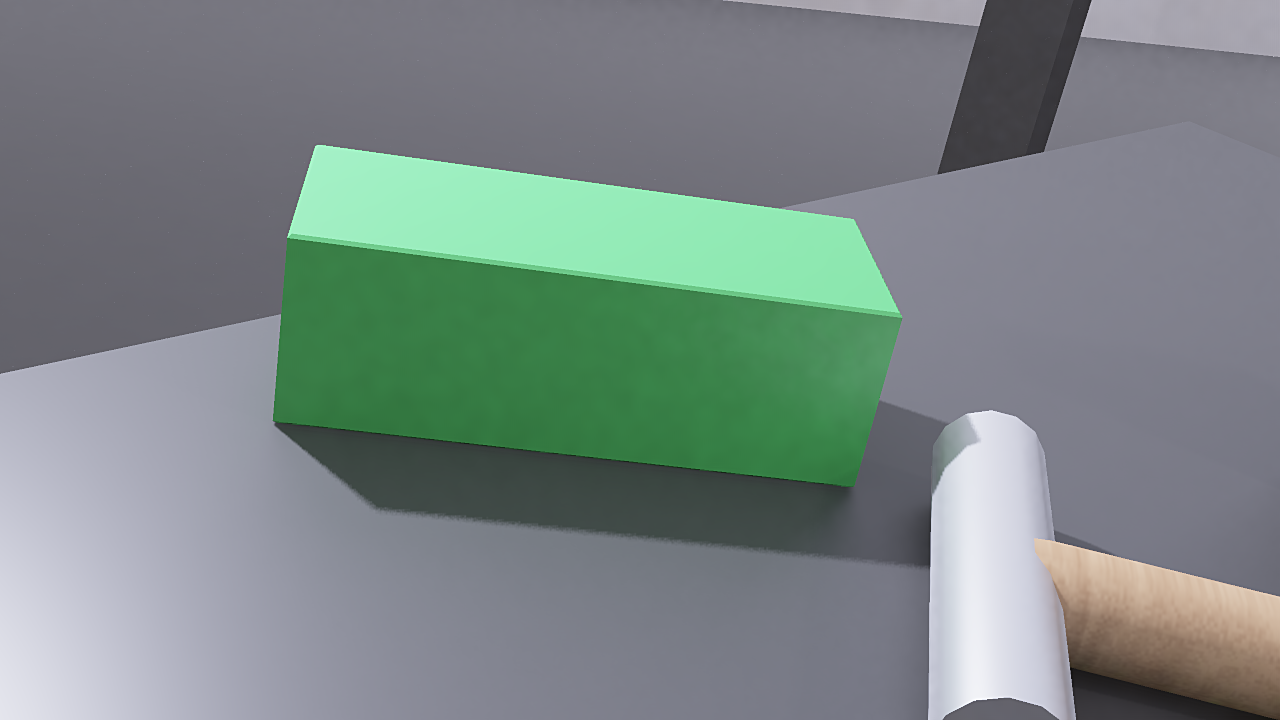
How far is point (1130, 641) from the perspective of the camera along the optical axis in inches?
12.42

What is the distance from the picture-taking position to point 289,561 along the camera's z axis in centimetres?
31.6

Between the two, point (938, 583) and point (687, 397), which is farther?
point (687, 397)

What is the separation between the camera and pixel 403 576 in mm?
318

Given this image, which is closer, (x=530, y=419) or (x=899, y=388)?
(x=530, y=419)

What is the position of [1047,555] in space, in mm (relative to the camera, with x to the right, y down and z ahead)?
(84, 40, 321)

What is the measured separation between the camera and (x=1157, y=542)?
15.12 inches

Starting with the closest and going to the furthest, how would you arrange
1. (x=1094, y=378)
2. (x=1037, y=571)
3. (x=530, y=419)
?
(x=1037, y=571), (x=530, y=419), (x=1094, y=378)

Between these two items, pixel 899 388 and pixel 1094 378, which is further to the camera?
pixel 1094 378

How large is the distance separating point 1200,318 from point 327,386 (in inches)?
12.01

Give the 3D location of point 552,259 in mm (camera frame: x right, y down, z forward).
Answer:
(-20, -23, 351)

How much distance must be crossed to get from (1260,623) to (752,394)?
0.120 metres

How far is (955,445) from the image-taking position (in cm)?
36.4

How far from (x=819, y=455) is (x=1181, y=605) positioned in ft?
0.305

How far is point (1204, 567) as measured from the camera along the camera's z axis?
0.378 metres

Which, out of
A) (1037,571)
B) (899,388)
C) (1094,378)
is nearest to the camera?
(1037,571)

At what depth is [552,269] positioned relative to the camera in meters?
0.347

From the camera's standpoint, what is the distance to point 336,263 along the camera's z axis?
34.2 cm

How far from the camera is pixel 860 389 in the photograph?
1.205 feet

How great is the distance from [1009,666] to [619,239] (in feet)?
0.457

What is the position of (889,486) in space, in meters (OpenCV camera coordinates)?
(0.062, 0.031, 0.385)

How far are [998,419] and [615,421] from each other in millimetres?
90

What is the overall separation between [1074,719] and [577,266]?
5.64 inches
